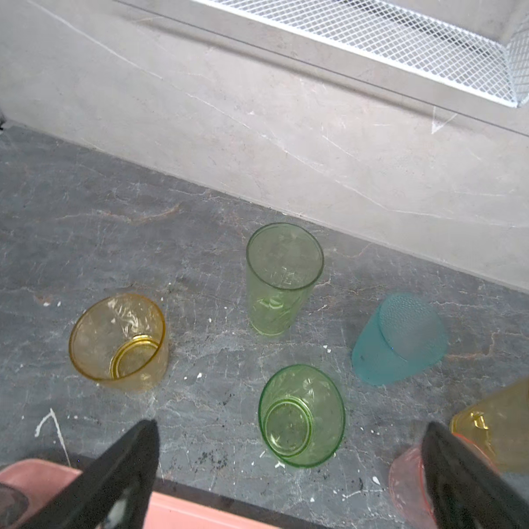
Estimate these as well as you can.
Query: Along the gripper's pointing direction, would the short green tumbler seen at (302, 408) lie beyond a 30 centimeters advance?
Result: no
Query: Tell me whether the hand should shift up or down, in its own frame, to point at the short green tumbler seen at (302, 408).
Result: down
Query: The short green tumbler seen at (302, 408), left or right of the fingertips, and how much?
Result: right by 0.017 meters
